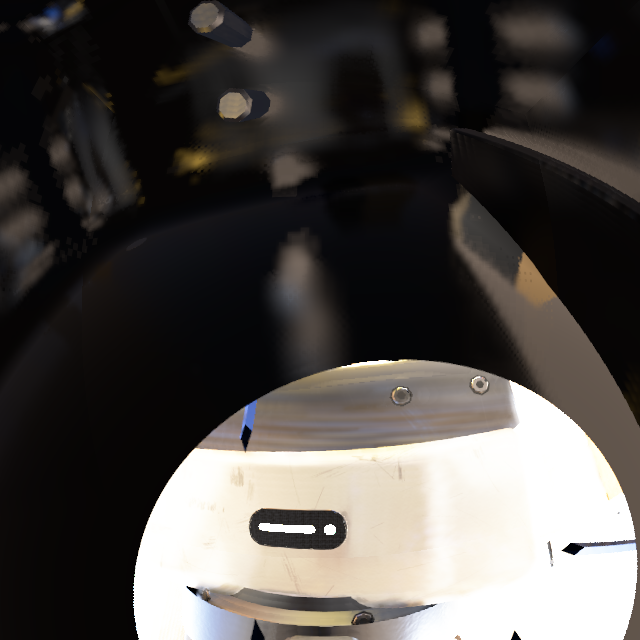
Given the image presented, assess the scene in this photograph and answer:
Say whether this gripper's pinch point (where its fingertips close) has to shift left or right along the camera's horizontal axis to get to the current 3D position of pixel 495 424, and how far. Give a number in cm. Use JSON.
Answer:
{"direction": "right", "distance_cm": 3.4}

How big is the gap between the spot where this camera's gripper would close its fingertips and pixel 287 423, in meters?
0.080

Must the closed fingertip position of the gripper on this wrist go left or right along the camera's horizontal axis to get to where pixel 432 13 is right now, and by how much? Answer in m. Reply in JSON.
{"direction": "right", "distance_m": 0.017}

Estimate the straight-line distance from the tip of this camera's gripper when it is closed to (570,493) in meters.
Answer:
3.174

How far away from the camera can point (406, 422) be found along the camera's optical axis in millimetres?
58

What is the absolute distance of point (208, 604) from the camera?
3.5 cm

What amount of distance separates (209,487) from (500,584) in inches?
2.42

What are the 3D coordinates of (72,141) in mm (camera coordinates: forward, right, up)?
(44, -56, 41)

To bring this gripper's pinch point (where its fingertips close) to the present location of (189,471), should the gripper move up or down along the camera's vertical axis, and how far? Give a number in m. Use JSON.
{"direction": "down", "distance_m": 0.055}

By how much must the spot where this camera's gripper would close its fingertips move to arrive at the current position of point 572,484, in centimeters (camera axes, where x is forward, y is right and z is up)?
(165.5, 229.1, -151.5)

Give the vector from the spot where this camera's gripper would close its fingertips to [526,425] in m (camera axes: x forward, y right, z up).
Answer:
(1.167, 1.104, -0.586)

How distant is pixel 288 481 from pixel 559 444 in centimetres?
332.8

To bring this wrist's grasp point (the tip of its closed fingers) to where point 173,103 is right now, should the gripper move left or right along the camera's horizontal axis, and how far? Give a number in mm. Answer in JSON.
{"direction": "left", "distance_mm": 33}

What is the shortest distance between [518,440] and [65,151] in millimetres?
116

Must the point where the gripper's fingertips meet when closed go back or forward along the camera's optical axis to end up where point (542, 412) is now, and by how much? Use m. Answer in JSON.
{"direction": "forward", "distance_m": 1.611}

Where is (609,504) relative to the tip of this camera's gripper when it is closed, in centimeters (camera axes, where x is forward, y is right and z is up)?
(134.4, 264.1, -170.5)

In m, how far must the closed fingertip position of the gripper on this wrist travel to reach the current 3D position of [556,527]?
1.615

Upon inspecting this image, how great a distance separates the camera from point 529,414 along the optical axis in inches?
68.88

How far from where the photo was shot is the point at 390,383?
0.064m

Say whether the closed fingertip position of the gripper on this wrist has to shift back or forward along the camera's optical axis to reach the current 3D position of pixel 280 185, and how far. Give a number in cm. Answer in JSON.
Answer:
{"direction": "back", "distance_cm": 7.6}
